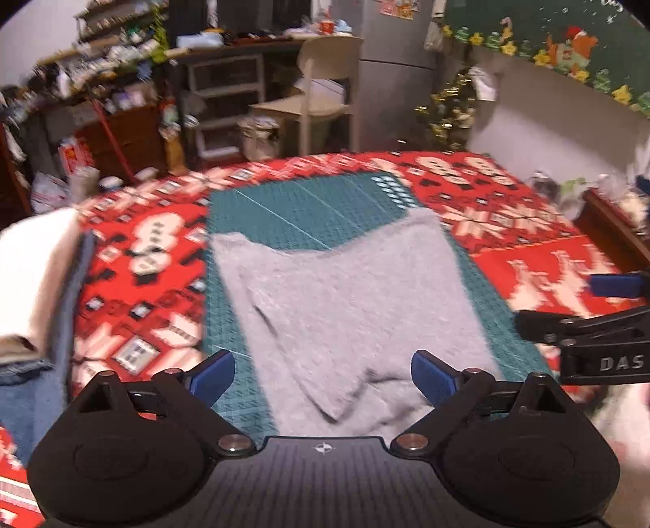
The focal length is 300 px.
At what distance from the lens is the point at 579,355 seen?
8.8cm

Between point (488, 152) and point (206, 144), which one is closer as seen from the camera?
point (488, 152)

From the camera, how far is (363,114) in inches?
60.37

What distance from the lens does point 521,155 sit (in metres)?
1.148

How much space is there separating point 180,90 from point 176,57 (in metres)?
0.196

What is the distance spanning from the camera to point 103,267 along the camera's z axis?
0.302 m

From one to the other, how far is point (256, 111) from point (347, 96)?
2.094 feet

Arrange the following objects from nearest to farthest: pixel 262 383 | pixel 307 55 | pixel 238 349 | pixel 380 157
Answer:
pixel 262 383
pixel 238 349
pixel 380 157
pixel 307 55

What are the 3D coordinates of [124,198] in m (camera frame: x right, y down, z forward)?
(-0.343, -0.145, 0.423)

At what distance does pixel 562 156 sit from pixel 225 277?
1.394m

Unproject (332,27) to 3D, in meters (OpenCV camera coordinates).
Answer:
(0.041, -1.357, 1.172)

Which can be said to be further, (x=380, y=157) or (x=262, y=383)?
(x=380, y=157)

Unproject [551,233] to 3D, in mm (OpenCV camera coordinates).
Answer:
(373, -82, 389)

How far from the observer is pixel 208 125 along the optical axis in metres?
1.619

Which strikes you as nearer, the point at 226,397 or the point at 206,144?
the point at 226,397

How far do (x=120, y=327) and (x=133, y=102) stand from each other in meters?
1.692

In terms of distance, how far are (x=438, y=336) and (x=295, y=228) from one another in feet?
0.701

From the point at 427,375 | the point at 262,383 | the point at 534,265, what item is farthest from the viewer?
the point at 534,265

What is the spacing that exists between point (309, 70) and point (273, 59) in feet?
2.850

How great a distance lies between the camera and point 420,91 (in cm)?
148.8

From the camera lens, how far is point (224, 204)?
0.397 metres

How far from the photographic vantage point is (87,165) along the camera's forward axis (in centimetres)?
132.7

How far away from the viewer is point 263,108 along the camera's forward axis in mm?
1085
